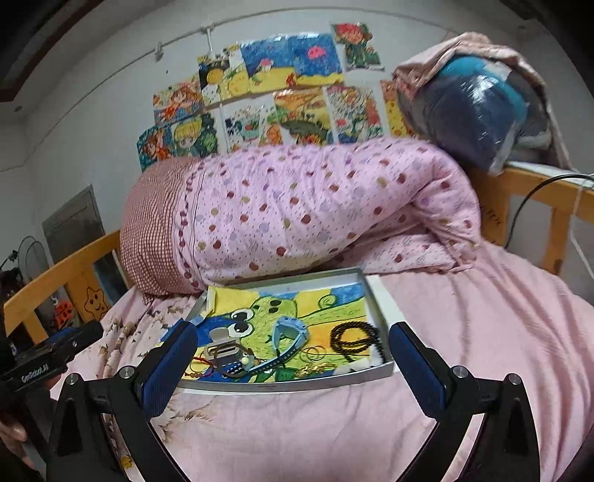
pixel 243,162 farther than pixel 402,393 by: 0.320 m.
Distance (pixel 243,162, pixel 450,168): 0.478 m.
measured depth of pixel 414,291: 0.383 m.
